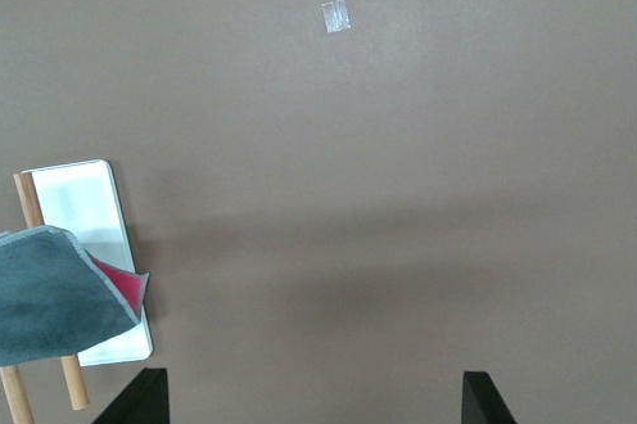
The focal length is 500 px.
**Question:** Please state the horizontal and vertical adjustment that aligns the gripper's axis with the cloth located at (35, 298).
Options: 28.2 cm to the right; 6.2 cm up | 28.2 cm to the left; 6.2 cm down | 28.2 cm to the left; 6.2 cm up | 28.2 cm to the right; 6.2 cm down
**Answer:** 28.2 cm to the left; 6.2 cm down

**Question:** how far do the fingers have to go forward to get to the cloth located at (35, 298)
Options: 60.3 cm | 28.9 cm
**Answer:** 28.9 cm

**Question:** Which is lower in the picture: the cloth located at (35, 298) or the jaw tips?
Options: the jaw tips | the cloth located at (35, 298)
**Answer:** the jaw tips

